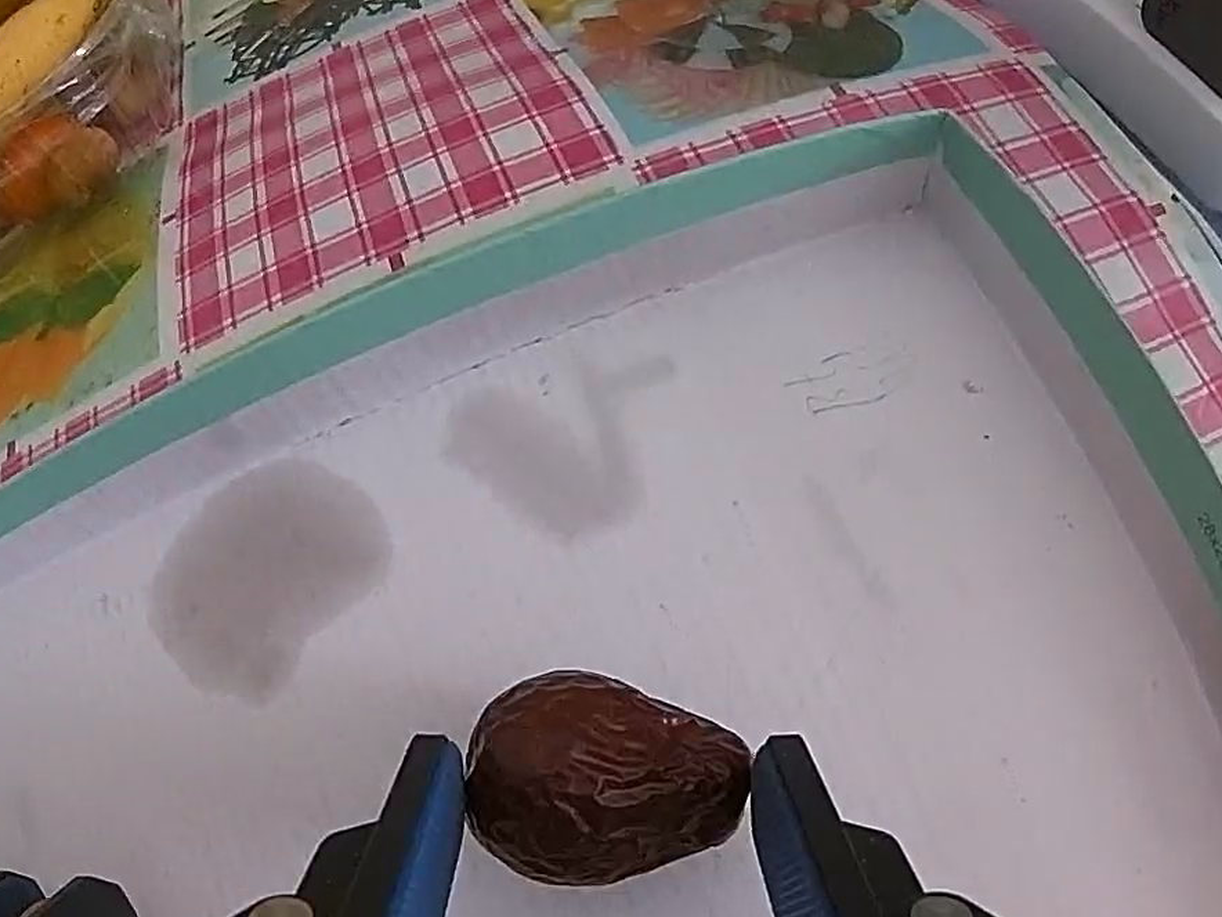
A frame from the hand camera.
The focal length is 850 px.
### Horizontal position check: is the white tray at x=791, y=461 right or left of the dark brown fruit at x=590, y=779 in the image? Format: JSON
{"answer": "right"}

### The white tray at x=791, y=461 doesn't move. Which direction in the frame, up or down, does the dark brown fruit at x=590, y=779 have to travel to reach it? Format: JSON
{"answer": "up"}

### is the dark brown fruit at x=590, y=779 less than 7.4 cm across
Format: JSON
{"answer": true}

